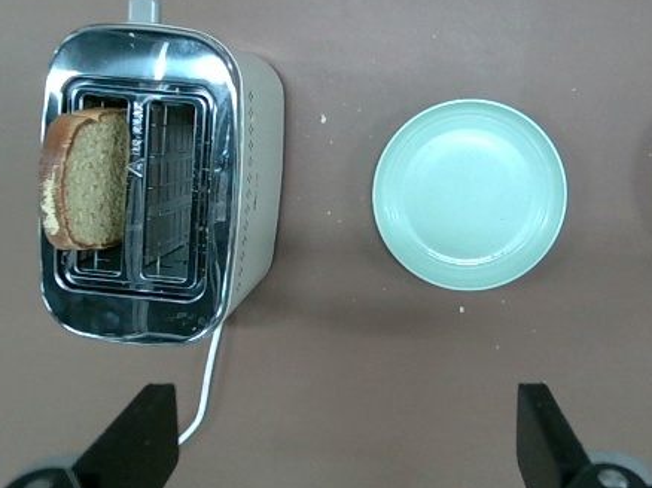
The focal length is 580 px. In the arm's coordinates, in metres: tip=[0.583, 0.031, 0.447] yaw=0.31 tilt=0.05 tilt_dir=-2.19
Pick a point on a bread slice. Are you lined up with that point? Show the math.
Bread slice: at (85, 155)
Going straight down, the gripper lands at: (395, 186)
Offset right in the image ≈ -0.217 m
Offset up in the image ≈ 0.052 m
Image right, in the arm's axes = (cos(yaw), sin(yaw)) = (cos(0.31), sin(0.31)) = (0.952, 0.305)
Image up, in the arm's axes = (-sin(yaw), cos(yaw)) = (-0.305, 0.952)
Move = offset right · image right + offset up · image up = -0.217 · (0.952, 0.305) + 0.052 · (-0.305, 0.952) = (-0.222, -0.017) m
Target = tip + move = (0.583, 0.031) + (-0.222, -0.017) = (0.361, 0.014) m
Distance to move = √((-0.222)² + (-0.017)²) = 0.223 m
Lined up (within 0.02 m)? 0.223 ≥ 0.02, so no
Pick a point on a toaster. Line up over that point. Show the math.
Toaster: at (204, 103)
Going straight down, the gripper lands at: (395, 186)
Offset right in the image ≈ -0.136 m
Offset up in the image ≈ 0.087 m
Image right, in the arm's axes = (cos(yaw), sin(yaw)) = (cos(0.31), sin(0.31)) = (0.952, 0.305)
Image up, in the arm's axes = (-sin(yaw), cos(yaw)) = (-0.305, 0.952)
Move = offset right · image right + offset up · image up = -0.136 · (0.952, 0.305) + 0.087 · (-0.305, 0.952) = (-0.156, 0.041) m
Target = tip + move = (0.583, 0.031) + (-0.156, 0.041) = (0.427, 0.072) m
Distance to move = √((-0.156)² + 0.041²) = 0.161 m
Lined up before moving (within 0.02 m)? 0.161 ≥ 0.02, so no
